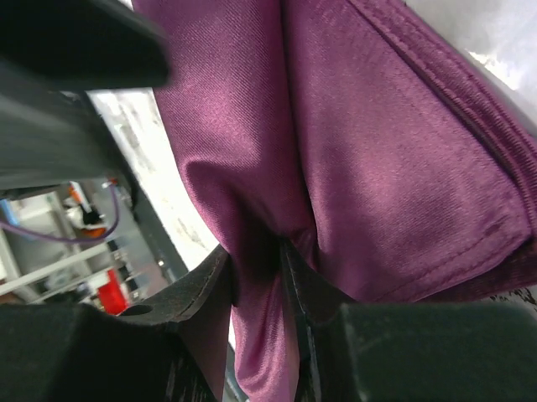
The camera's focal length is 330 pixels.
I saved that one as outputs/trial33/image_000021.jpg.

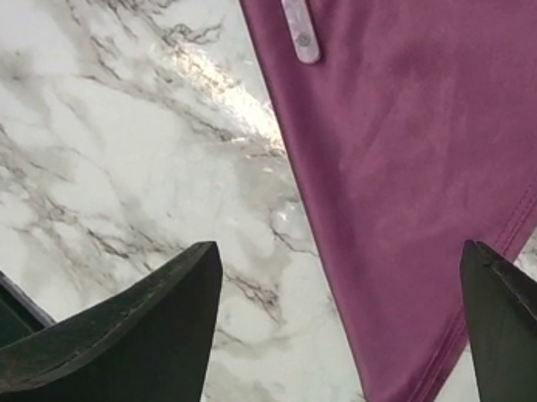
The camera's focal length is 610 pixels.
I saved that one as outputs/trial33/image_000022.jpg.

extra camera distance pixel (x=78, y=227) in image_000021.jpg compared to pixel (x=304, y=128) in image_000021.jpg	191.9 cm
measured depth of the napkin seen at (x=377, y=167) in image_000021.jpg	9.8 cm
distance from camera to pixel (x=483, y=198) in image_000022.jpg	29.4 cm
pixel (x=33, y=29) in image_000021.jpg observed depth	6.5 cm
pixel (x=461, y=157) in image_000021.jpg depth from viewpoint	7.9 cm
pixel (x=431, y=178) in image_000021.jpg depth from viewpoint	8.6 cm
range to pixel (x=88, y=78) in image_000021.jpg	7.2 cm
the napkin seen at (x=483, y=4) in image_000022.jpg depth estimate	27.7 cm
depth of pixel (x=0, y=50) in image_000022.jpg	39.0 cm
